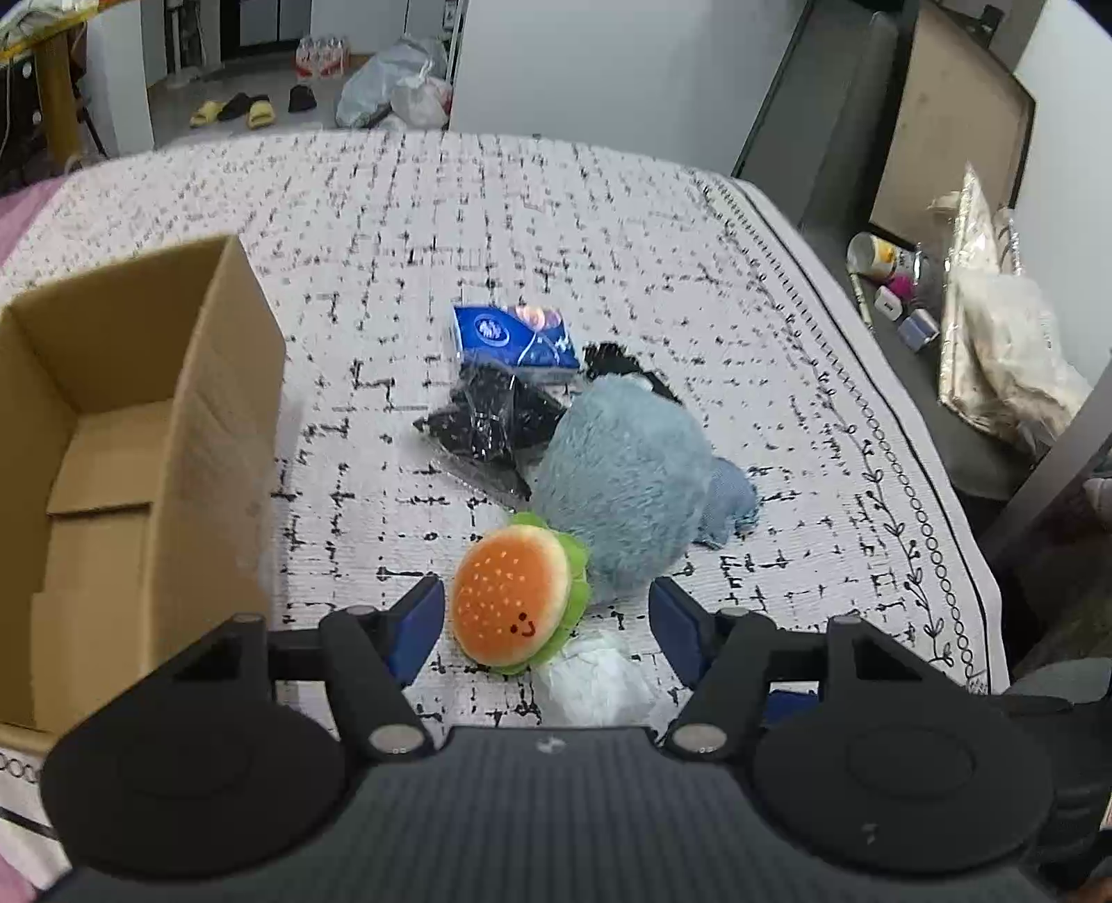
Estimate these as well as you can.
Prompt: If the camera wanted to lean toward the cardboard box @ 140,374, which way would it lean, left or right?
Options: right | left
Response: left

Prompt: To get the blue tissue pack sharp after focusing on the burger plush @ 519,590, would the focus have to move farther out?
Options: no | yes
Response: yes

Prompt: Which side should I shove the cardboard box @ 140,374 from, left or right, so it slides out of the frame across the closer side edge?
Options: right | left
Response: right

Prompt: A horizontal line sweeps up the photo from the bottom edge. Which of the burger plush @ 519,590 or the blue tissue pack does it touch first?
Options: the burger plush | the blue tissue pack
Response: the burger plush

